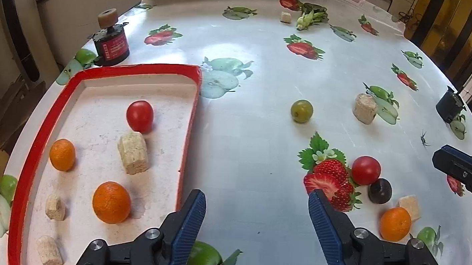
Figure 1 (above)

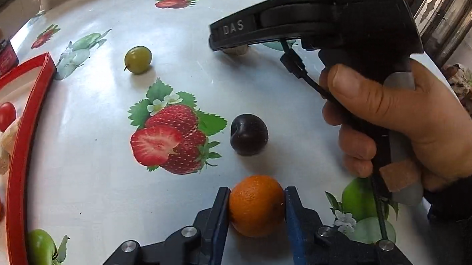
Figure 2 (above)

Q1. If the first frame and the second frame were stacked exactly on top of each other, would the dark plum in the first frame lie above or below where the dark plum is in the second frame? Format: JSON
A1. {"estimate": "below"}

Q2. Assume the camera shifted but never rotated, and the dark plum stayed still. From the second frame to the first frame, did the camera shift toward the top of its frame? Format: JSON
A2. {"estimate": "yes"}

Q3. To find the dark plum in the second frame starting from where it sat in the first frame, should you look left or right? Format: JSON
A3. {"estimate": "left"}

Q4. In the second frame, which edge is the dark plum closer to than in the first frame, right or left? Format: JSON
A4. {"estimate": "left"}

